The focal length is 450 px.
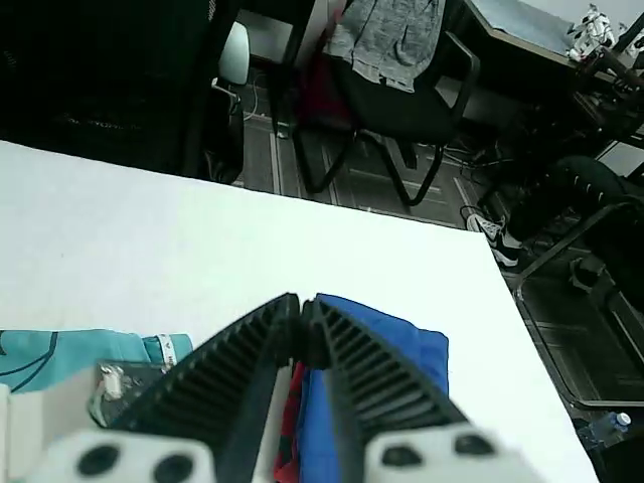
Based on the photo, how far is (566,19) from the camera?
2121mm

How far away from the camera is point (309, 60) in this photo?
2063mm

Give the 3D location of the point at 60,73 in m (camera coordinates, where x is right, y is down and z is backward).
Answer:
(-0.440, -0.272, -0.736)

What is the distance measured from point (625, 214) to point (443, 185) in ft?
2.505

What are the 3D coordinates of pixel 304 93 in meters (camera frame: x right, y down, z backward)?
(-0.123, -0.659, -2.007)

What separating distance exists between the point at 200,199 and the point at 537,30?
1.821m

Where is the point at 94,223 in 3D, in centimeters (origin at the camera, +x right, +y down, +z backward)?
(-25.4, -1.9, -48.7)

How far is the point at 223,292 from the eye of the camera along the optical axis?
1.584 feet

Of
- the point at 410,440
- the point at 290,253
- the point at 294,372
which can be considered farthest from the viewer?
the point at 290,253

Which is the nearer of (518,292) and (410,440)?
(410,440)

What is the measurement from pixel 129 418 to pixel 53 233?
1.485 feet

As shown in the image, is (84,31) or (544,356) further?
(544,356)

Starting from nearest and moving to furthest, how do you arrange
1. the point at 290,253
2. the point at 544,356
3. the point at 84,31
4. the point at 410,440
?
1. the point at 410,440
2. the point at 290,253
3. the point at 84,31
4. the point at 544,356

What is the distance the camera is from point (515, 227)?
5.824 feet

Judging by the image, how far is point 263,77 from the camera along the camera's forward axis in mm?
2179

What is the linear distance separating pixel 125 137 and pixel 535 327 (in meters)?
1.612

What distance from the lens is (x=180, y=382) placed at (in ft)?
0.307

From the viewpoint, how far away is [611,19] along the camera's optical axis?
83.31 inches

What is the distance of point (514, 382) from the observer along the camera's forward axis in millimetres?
537

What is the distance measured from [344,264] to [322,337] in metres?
0.455

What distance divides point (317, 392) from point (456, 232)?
0.390 metres

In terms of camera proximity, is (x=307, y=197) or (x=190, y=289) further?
(x=307, y=197)

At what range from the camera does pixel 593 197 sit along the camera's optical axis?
5.078 ft
